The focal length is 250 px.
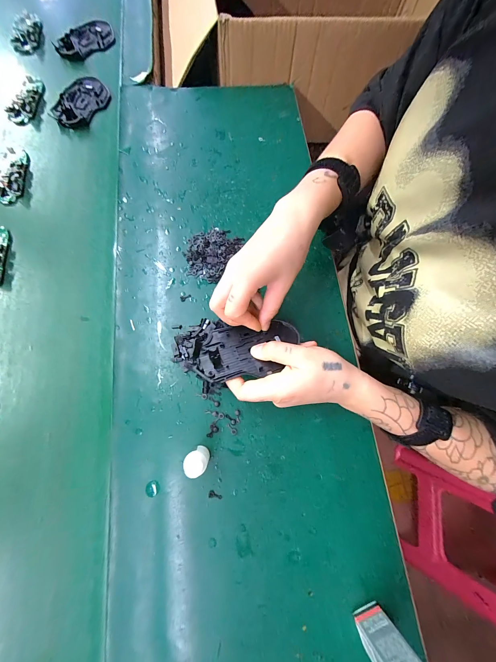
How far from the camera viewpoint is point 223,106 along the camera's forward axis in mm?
422

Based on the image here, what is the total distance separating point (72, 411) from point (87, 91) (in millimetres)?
515

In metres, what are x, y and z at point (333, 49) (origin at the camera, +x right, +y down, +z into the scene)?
(0.144, -0.475, 0.420)

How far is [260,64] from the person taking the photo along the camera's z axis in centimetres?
44.8

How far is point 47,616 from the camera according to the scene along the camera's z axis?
0.787ft

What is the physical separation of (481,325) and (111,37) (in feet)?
2.406

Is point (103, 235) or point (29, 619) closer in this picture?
point (29, 619)

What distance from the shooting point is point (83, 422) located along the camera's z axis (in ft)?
0.930

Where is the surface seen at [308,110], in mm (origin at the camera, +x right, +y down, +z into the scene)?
(121, -439, 496)

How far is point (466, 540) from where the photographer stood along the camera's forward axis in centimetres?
93.8

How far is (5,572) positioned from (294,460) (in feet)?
1.019

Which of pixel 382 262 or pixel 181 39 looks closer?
pixel 382 262

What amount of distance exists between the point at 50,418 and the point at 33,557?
133mm

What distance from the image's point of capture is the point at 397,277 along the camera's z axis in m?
0.243

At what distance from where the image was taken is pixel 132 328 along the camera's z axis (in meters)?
0.310

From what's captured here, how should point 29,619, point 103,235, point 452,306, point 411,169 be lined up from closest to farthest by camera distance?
point 452,306 < point 411,169 < point 29,619 < point 103,235

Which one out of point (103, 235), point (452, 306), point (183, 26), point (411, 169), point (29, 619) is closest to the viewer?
point (452, 306)

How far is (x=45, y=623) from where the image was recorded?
0.238 meters

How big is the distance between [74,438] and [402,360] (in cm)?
36.2

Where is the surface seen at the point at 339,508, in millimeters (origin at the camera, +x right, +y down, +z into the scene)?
(98, 190, 267)

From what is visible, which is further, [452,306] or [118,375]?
[118,375]

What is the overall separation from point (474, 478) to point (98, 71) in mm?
805

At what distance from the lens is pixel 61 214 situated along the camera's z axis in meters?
0.365
